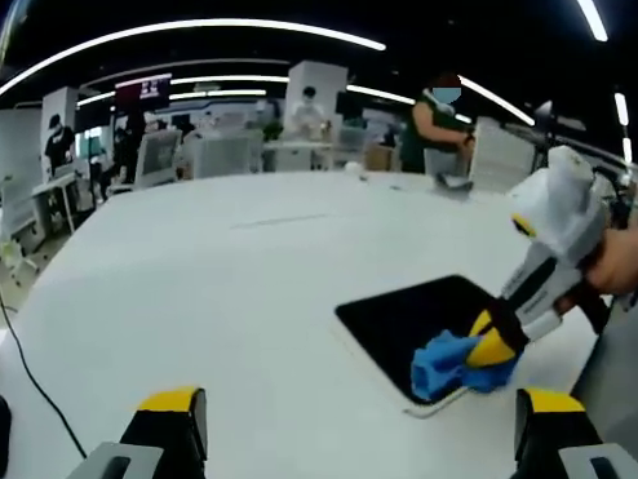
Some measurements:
Query: Estimate the distance that separates pixel 359,376 and the white round desk at 224,304.
Result: around 7.3 inches
Query: Quick one: pixel 296,80 nearer the lens than the white round desk at 224,304?
Result: nope
Query: Is it more than 5.5 inches from the camera to pixel 155,287?
Result: yep
Query: Camera distance of pixel 189,109?
Result: around 189.2 inches
